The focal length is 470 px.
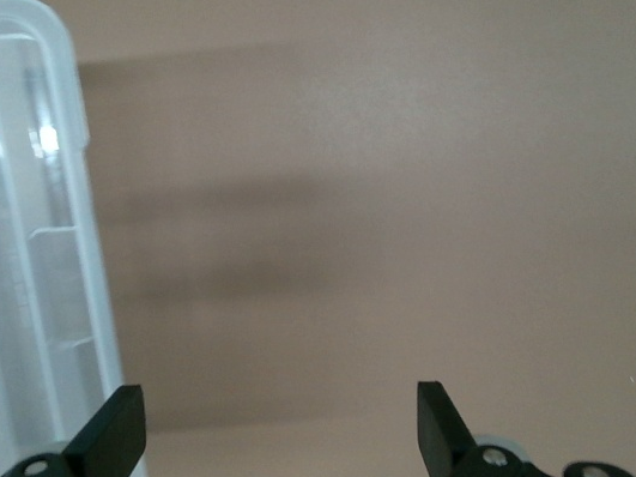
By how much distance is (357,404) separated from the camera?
547mm

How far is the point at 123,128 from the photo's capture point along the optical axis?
1.598ft

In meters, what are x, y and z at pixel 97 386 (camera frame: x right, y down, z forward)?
(-0.171, 0.115, 0.359)

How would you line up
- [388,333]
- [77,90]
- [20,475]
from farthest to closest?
[388,333] > [77,90] > [20,475]

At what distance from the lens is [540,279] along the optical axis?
51.9 centimetres

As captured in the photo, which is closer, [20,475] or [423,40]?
[20,475]

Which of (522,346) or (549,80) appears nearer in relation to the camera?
(549,80)

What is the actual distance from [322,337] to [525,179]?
11.09 inches

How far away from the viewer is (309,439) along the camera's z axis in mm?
555

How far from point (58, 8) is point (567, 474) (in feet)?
1.852

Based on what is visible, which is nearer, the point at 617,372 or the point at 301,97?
the point at 301,97

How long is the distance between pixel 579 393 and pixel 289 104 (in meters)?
0.467

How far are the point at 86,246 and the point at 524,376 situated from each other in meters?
0.481

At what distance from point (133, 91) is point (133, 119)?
0.029 metres

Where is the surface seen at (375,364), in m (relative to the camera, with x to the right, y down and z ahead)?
(0.066, 0.145, 0.538)

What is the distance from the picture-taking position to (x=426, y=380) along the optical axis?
0.541 meters

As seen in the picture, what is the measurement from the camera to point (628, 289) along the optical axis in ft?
1.709

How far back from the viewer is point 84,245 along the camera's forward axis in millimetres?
330

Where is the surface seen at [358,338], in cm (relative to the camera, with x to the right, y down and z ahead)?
(4.6, 11.3, 53.2)

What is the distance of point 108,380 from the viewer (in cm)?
34.7

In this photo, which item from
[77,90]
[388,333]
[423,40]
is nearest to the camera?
[77,90]

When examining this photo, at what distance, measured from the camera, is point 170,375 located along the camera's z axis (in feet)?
1.772

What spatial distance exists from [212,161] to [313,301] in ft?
0.622
